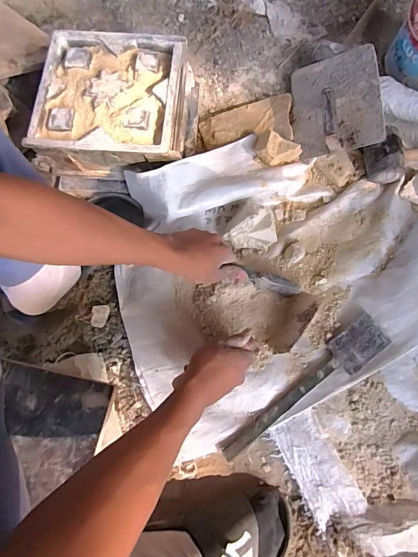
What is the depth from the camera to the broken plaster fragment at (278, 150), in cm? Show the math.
Edges: (254, 148), (301, 148)
Physical size parallel to the image plane ≈ 8.7 cm
Size in pixels = 301 - 254 = 47 px
Focal length ≈ 350 px
Depth = focal length × physical size / size in pixels = 350 × 8.7 / 47 = 64.8 cm
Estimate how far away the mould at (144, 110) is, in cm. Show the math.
Edges: (33, 106), (197, 106)
Physical size parallel to the image plane ≈ 30.0 cm
Size in pixels = 197 - 33 = 164 px
Depth = focal length × physical size / size in pixels = 350 × 30.0 / 164 = 64.0 cm
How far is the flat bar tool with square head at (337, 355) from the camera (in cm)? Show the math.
Edges: (226, 460), (378, 325)
Physical size parallel to the image plane ≈ 32.6 cm
Size in pixels = √((378 - 226)² + (460 - 325)²) = 203 px
Depth = focal length × physical size / size in pixels = 350 × 32.6 / 203 = 56.2 cm
